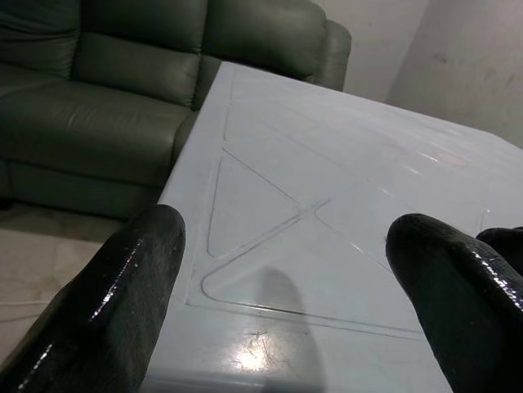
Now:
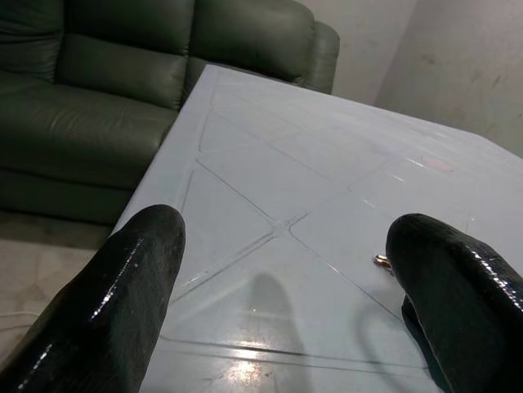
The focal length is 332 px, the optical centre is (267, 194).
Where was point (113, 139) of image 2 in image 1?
[129, 135]
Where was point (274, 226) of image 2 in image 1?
[301, 209]
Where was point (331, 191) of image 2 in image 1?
[350, 180]
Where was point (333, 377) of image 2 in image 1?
[364, 338]
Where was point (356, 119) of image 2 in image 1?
[370, 115]
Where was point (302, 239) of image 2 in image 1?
[327, 222]
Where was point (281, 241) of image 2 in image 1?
[308, 223]
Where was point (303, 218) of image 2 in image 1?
[326, 203]
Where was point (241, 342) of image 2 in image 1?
[279, 306]
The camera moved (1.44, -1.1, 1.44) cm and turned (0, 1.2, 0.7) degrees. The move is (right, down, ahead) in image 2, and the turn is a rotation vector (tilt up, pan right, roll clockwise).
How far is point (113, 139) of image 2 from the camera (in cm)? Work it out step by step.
Match in image 1: (129, 135)
Lens distortion: small
With the camera's turn undone = (129, 135) rotated by (0, -1.2, -0.7) degrees = (120, 136)
Disparity in x = 120 - 113 = 7 px, too small to triangulate
Depth by eye ≈ 95.0 cm
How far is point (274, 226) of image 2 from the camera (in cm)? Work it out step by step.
Match in image 1: (301, 209)
Lens distortion: small
With the camera's turn undone = (301, 209) rotated by (0, -1.2, -0.7) degrees = (294, 209)
Disparity in x = 294 - 274 = 20 px
Pixels from centre = 294 - 267 = 27 px
Depth = (focal length × move right - pixels from centre × move ahead) / disparity = (332 × 1.44 - 27 × 1.44) / 20 = (478.08 - 38.88) / 20 = 439.2 / 20 = 22.0 cm
